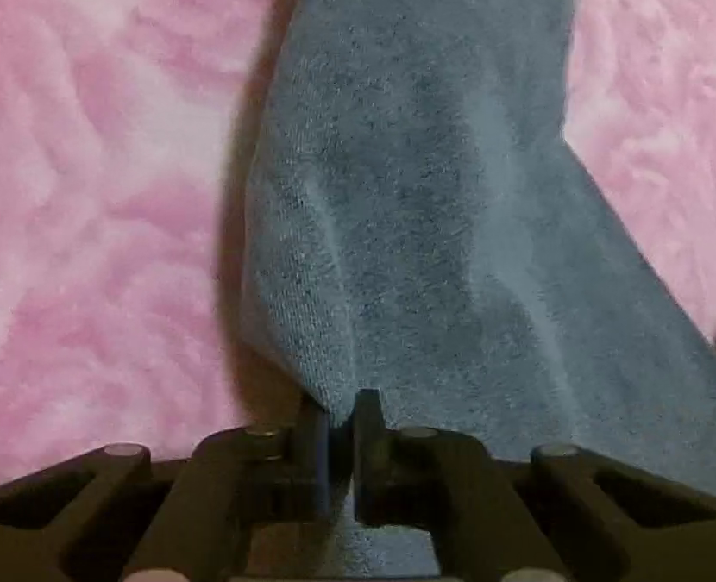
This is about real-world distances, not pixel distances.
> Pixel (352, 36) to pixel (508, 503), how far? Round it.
14 centimetres
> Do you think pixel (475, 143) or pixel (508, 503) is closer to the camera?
pixel (508, 503)
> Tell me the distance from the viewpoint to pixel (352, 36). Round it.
18 centimetres
